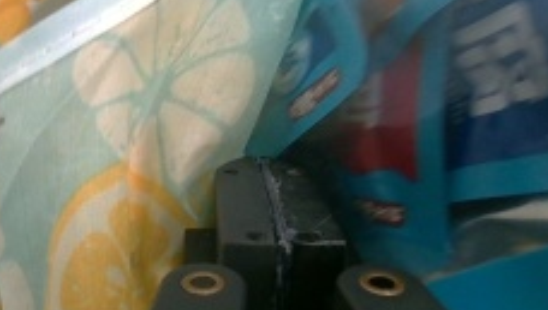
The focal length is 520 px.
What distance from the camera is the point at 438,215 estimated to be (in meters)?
0.085

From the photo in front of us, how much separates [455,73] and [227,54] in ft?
0.128

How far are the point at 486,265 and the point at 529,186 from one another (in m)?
0.014

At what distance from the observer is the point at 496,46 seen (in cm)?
7.6

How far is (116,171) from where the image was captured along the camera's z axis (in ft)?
0.274

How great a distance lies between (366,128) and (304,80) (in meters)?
0.015

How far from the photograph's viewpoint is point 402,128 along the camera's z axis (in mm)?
87

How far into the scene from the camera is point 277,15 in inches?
3.84

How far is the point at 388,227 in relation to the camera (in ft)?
0.302

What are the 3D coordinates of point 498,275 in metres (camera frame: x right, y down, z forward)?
(0.032, 0.018, 0.079)

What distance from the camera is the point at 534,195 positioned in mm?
75

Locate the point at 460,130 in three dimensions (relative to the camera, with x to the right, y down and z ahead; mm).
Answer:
(27, -3, 81)

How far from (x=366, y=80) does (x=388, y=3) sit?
0.012 metres

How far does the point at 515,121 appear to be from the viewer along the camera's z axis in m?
0.076

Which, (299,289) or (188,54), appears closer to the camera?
(299,289)

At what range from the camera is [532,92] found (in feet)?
0.241

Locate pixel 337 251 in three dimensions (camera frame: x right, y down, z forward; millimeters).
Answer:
(9, 13, 74)
